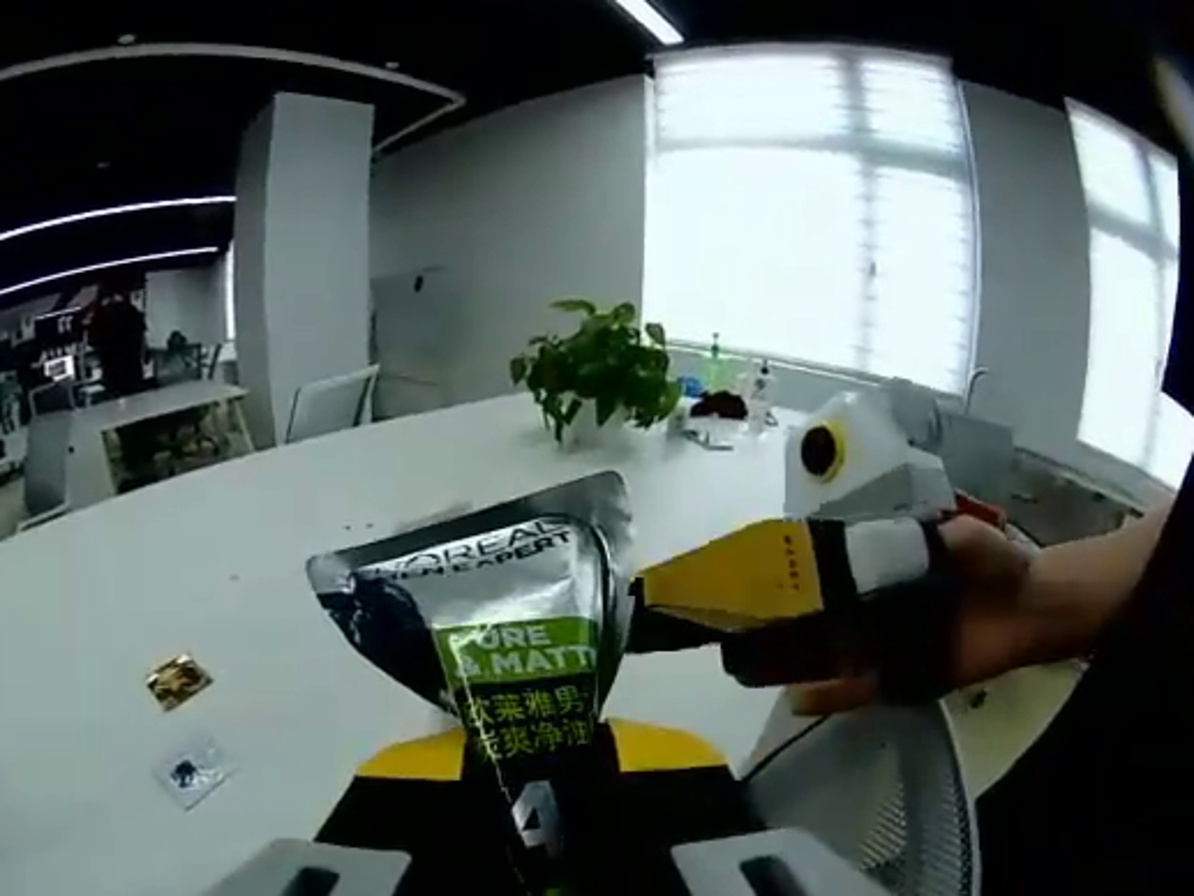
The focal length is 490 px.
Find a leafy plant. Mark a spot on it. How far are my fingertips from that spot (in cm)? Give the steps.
Where the fingertips would meet: pixel (525, 690), depth ≈ 12.4 cm
Leafy plant: pixel (608, 363), depth ≈ 101.0 cm
Ahead = object depth − fingertip depth = 101.0 − 12.4 = 88.6 cm
Right of the fingertips ≈ 15.9 cm
Down from the fingertips ≈ -34.7 cm
Straight-line distance = √(ahead² + right² + down²) = √(88.6² + 15.9² + (-34.7)²) = 96.5 cm
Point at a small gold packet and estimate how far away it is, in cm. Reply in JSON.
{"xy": [178, 677], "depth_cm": 37.6}
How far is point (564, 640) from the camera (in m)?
0.115
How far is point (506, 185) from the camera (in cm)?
270.2
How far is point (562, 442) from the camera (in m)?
1.149
